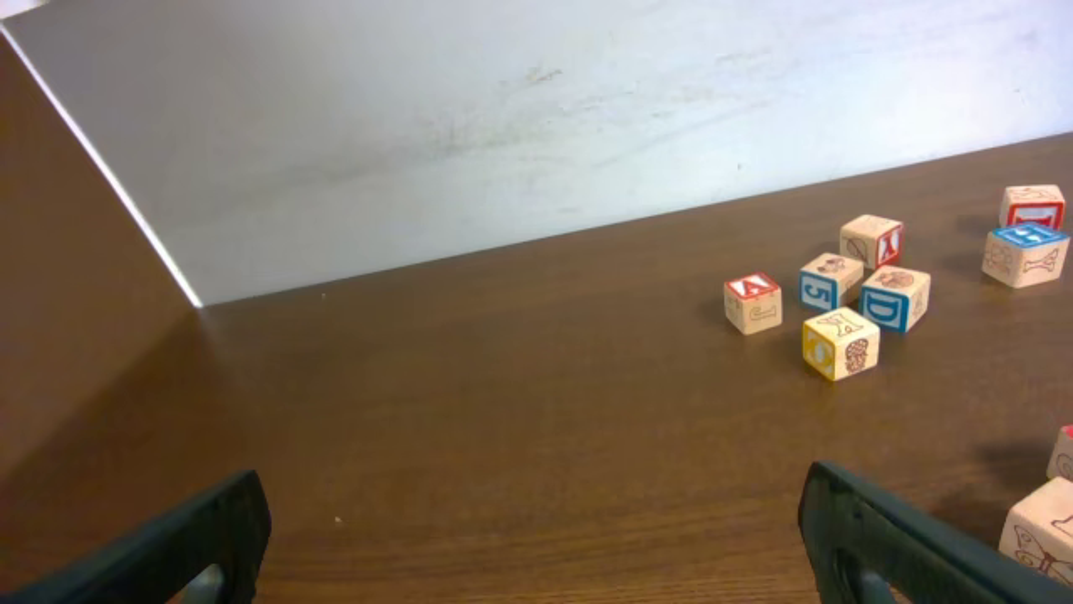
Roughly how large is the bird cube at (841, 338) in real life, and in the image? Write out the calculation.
Actual size: about 4.3 cm
Endpoints: (841, 309), (841, 378)
Apparent size = 378 - 309 = 69 px
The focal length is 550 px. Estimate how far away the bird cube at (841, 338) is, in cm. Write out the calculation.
Distance from the camera = focal length * actual size / apparent size = 550 * 4.3 / 69 = 34.3 cm
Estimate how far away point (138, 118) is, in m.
0.609
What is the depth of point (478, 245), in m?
0.660
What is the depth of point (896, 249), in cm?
42.5
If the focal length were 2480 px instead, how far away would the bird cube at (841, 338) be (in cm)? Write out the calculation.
Distance from the camera = focal length * actual size / apparent size = 2480 * 4.3 / 69 = 154.6 cm
